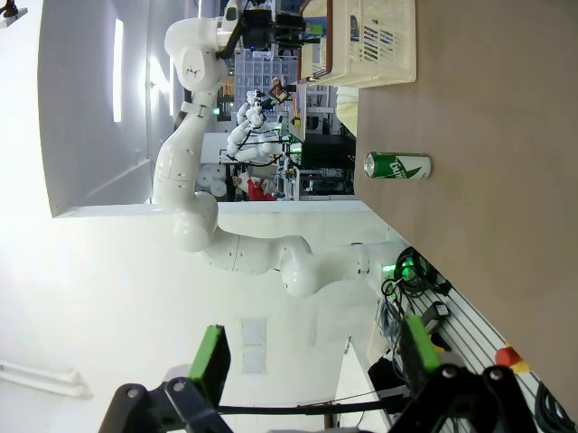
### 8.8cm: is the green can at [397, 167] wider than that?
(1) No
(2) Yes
(1)

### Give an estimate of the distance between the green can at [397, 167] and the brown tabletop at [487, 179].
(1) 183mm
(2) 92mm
(1)

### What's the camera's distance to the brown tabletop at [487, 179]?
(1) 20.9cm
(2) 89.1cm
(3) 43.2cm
(3)

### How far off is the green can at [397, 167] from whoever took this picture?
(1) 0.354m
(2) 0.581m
(2)

